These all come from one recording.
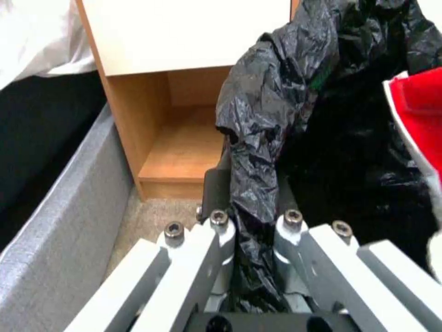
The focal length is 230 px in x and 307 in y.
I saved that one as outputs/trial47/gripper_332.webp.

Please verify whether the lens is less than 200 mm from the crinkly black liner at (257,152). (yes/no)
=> Yes
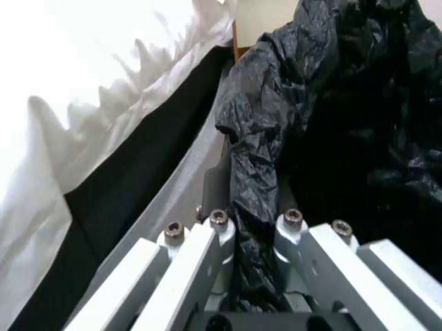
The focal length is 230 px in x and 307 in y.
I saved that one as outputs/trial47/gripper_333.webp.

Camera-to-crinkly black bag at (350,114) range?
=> Its depth is about 177 mm.
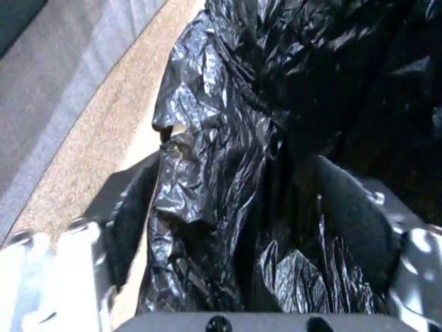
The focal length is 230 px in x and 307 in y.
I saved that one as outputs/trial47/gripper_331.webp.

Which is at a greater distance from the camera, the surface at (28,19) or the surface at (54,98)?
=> The surface at (54,98), it's more distant.
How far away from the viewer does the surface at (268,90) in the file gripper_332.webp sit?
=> Around 120 mm.
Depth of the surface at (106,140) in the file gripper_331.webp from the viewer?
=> Estimated at 405 mm.
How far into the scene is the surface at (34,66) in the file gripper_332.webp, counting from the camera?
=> That's 376 mm.
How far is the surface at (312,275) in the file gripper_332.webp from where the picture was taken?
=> 82 mm or so.
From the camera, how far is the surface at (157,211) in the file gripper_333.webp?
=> I'd say 445 mm.
